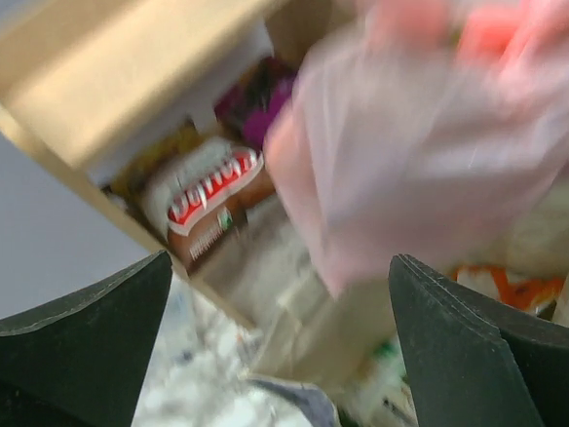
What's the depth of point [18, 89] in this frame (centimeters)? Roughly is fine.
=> about 43 centimeters
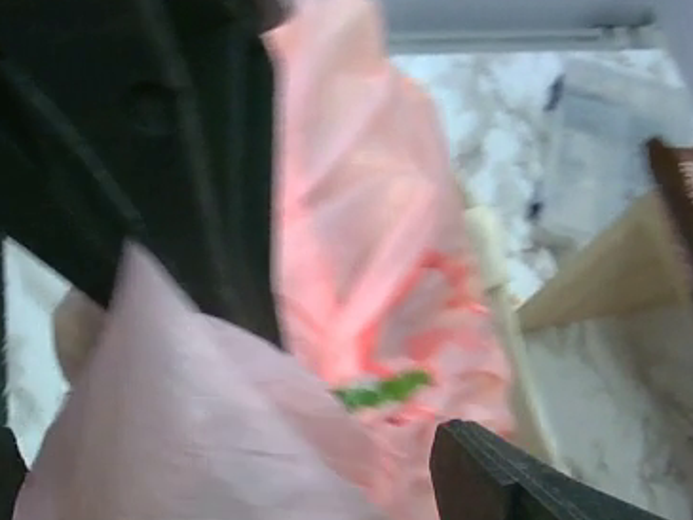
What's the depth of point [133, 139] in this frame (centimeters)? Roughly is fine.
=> about 11 centimeters
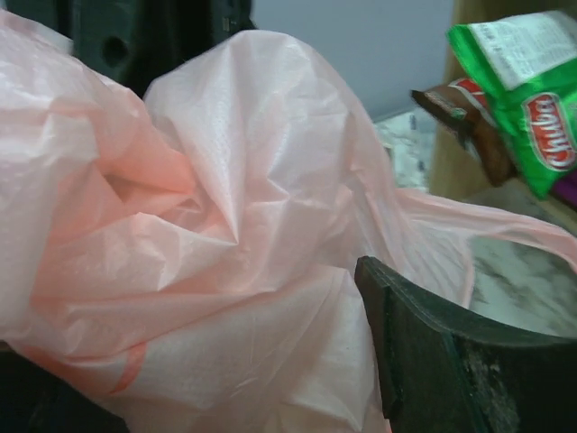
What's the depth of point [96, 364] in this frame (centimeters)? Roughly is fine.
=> about 7 centimeters
